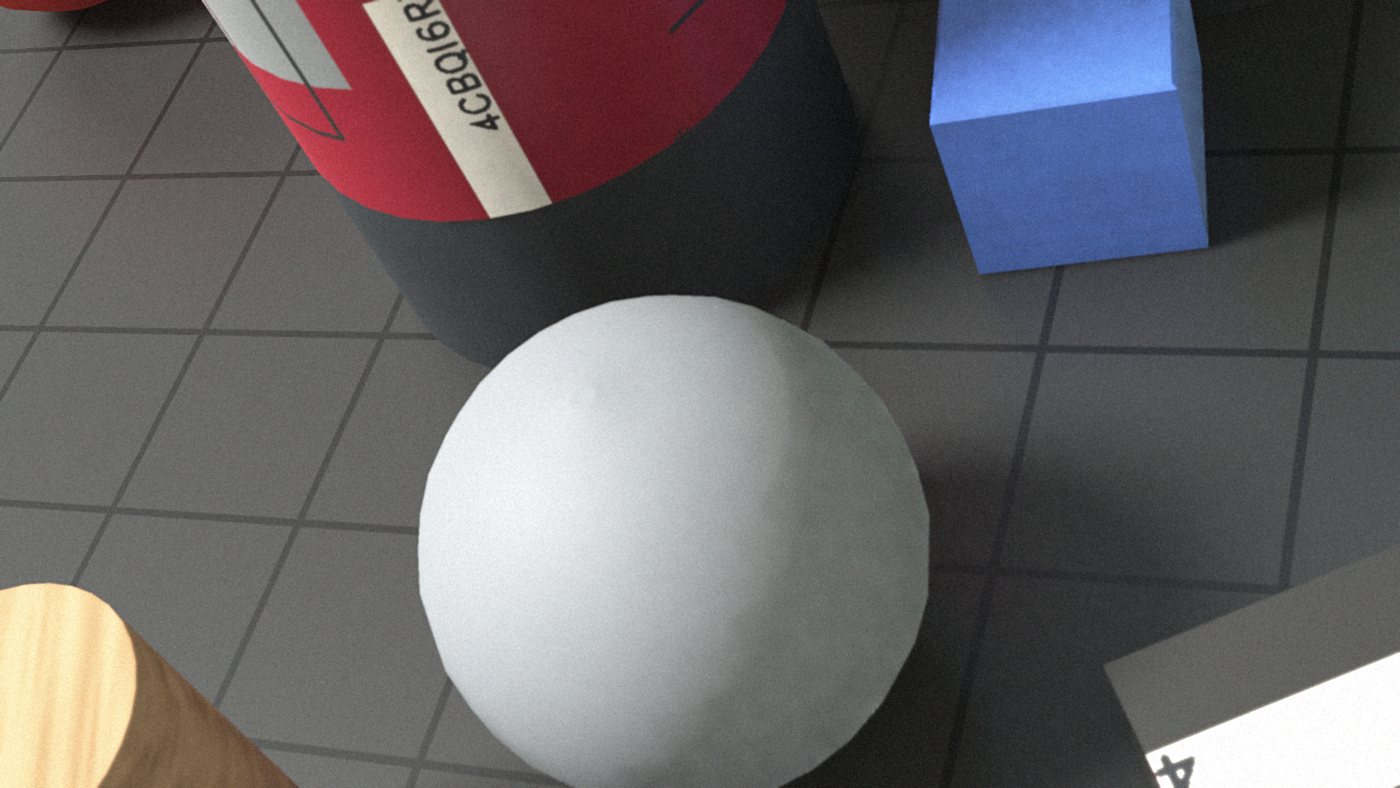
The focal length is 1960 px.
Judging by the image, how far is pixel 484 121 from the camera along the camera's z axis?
0.927ft

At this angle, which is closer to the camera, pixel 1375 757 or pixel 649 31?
pixel 1375 757

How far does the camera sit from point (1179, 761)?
0.233 m

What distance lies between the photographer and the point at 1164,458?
28.1 cm

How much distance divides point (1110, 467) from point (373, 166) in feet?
0.389

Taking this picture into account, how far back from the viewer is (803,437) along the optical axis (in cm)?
23.2

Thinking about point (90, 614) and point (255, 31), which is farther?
point (255, 31)

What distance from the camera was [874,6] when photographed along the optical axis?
36.1 cm

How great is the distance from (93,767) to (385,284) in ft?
0.504

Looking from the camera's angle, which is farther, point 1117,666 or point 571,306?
point 571,306

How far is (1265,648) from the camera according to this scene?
23.9cm

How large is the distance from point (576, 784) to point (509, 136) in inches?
3.80

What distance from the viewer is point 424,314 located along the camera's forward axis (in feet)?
1.104

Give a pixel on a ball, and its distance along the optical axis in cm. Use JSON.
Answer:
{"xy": [674, 548], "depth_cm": 22.4}

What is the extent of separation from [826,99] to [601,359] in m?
0.105

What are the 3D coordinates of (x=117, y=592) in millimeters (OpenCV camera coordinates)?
(-99, 34, 333)

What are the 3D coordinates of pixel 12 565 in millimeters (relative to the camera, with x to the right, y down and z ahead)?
(-121, 30, 345)

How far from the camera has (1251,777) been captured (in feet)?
0.752
